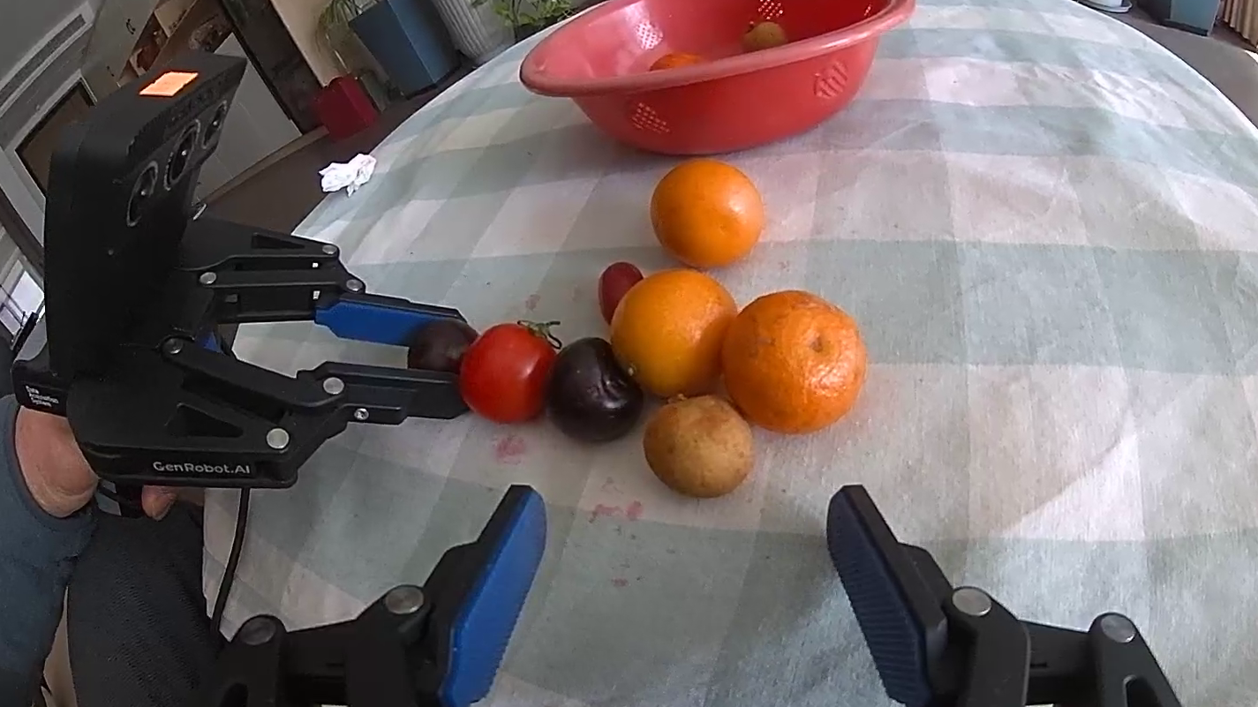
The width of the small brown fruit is 2.8 centimetres.
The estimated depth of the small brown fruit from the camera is 12.8 centimetres.
